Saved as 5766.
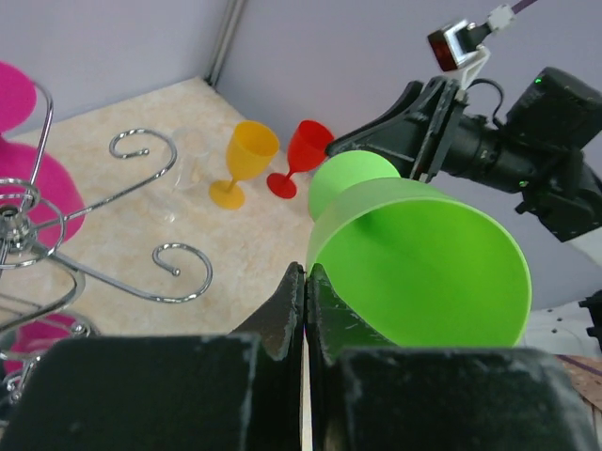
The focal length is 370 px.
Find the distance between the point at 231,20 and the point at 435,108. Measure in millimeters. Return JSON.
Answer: {"result_mm": 696}
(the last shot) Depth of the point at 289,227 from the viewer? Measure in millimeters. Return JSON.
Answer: {"result_mm": 781}
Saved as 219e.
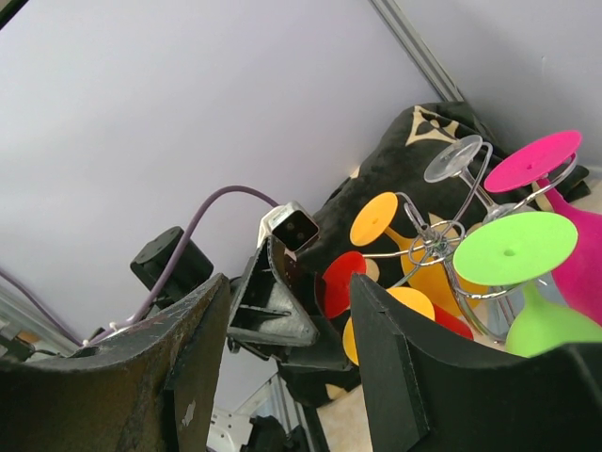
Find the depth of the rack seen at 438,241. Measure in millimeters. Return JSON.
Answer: {"result_mm": 338}
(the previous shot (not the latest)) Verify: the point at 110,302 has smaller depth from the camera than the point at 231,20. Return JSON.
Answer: {"result": true}
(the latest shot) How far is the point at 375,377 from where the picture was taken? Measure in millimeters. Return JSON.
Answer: {"result_mm": 105}
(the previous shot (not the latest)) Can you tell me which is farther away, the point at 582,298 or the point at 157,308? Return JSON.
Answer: {"result": "point at 582,298"}
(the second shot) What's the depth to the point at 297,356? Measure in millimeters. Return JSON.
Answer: {"result_mm": 326}
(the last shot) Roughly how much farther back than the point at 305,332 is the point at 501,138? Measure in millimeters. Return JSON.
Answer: {"result_mm": 555}
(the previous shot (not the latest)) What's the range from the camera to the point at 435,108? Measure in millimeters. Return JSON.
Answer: {"result_mm": 326}
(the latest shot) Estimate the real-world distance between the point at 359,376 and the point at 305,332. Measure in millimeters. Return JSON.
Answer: {"result_mm": 511}
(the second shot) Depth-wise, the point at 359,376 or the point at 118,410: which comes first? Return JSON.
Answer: {"result": "point at 118,410"}
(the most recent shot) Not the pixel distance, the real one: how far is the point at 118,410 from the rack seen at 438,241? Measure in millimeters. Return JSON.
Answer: {"result_mm": 322}
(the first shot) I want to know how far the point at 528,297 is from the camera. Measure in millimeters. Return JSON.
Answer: {"result_mm": 129}
